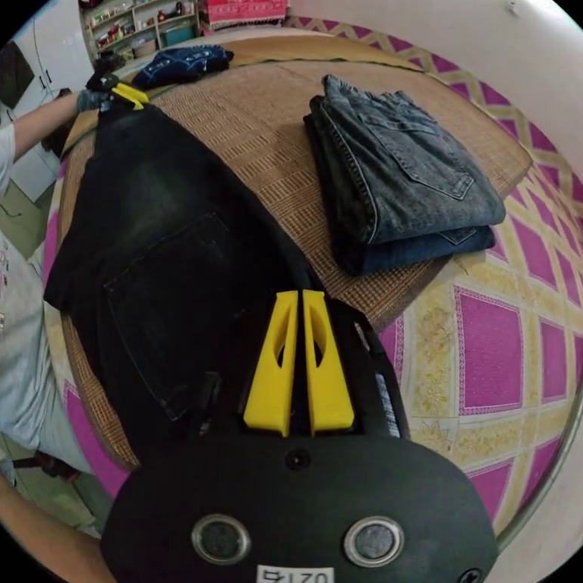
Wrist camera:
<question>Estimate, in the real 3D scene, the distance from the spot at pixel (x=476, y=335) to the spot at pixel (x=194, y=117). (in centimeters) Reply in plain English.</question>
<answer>Around 74.1 centimetres, point to point.</answer>
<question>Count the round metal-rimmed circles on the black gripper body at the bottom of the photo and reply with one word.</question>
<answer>Two</answer>
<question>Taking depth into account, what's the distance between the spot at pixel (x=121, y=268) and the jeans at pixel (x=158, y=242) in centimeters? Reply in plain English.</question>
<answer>Roughly 6.4 centimetres.</answer>
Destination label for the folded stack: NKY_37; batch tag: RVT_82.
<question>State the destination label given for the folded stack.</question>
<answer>NKY_37</answer>
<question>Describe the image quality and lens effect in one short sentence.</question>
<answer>The view is strongly curved by a fisheye lens, with dark corners and fairly even indoor light.</answer>
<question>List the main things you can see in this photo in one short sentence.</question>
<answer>Folded jeans, a dark pair of jeans being handled, a woven mat, a patterned sheet, yellow-tipped grippers and shelves in the background.</answer>
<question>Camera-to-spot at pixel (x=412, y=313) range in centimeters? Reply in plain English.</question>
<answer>About 26.1 centimetres from the camera.</answer>
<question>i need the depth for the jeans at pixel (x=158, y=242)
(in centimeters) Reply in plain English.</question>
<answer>Close to 25.7 centimetres.</answer>
